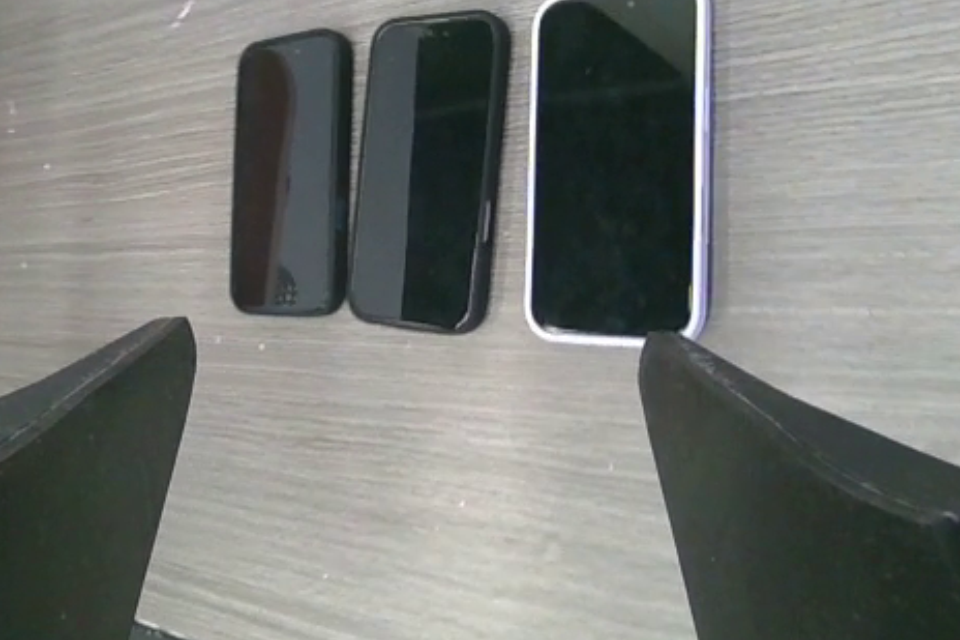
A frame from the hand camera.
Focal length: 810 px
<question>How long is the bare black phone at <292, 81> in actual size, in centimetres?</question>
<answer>Approximately 14.7 centimetres.</answer>
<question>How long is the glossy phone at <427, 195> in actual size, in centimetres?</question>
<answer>Approximately 14.8 centimetres.</answer>
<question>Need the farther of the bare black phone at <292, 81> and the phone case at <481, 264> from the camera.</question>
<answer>The bare black phone.</answer>
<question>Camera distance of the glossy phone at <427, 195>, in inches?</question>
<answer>Approximately 15.0 inches.</answer>
